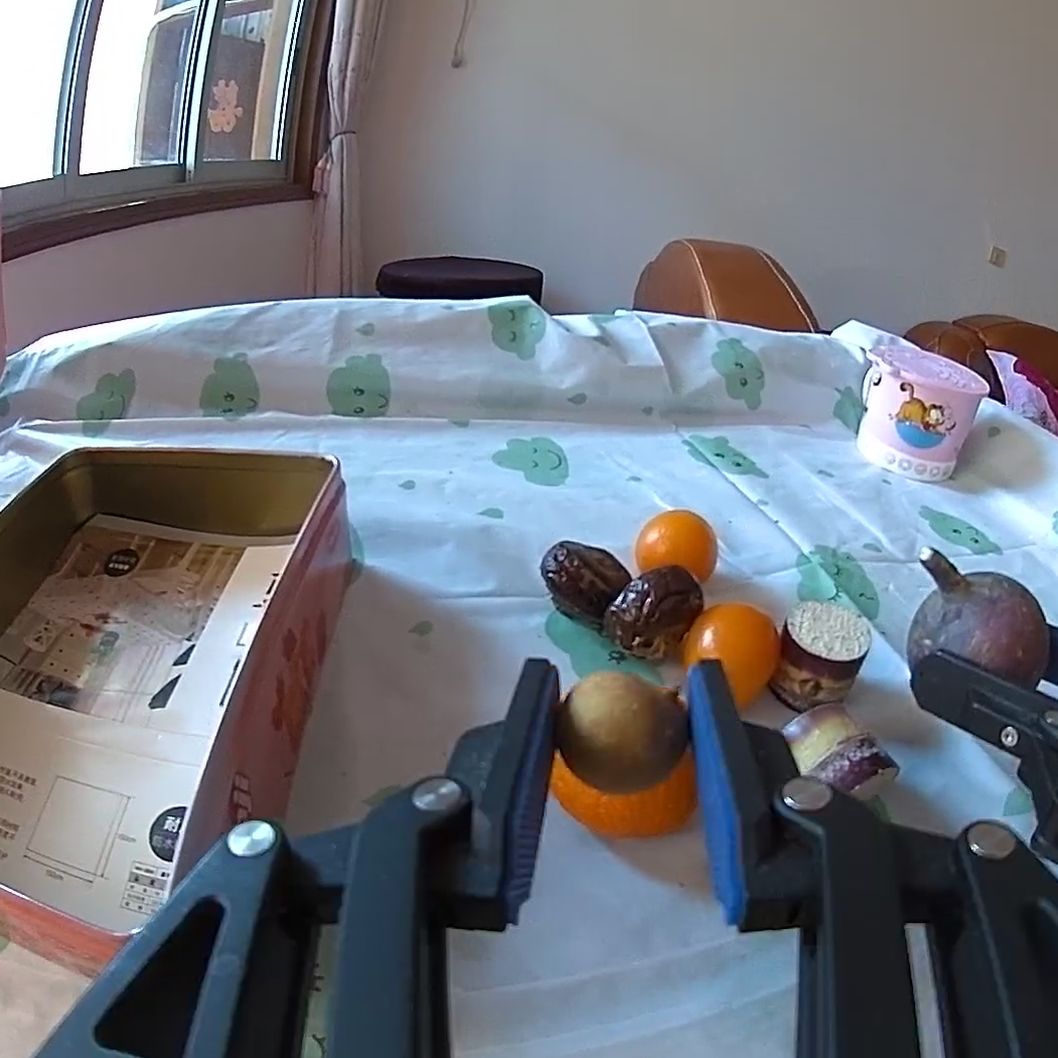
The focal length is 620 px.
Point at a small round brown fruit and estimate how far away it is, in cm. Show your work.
Location: (619, 726)
Opposite edges: (559, 705), (678, 760)
Size in the image = √((678 - 559)² + (760 - 705)²) = 131 px
Real size ≈ 2.4 cm
Distance from the camera = focal length · real size / size in the image = 620 · 2.4 / 131 = 11.4 cm
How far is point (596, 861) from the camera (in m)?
0.150
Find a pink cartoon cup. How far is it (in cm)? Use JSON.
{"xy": [921, 399], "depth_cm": 40.8}
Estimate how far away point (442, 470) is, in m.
0.328
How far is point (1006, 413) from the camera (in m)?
0.474
